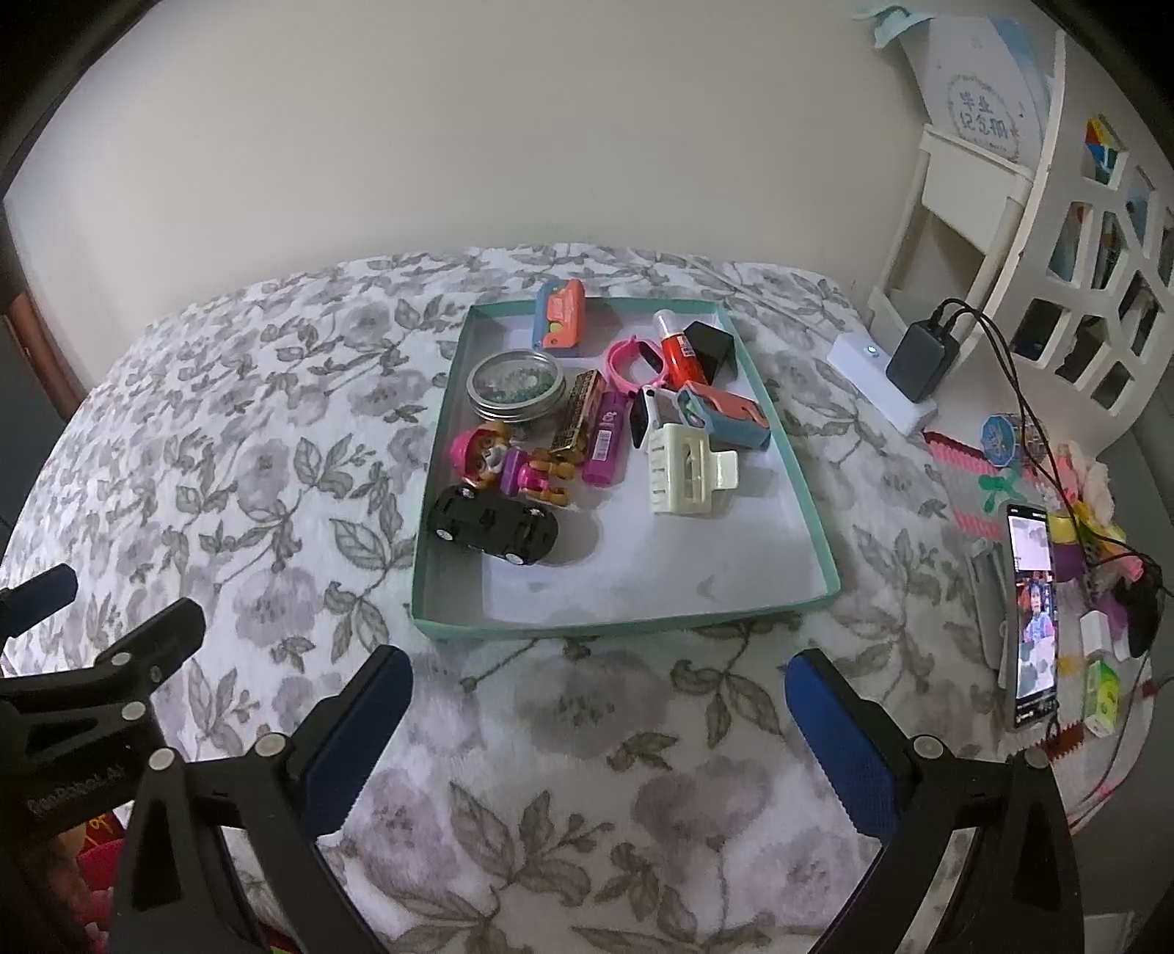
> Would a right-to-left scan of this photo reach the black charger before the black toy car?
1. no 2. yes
2
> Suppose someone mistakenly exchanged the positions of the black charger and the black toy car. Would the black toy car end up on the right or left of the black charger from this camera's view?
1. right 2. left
1
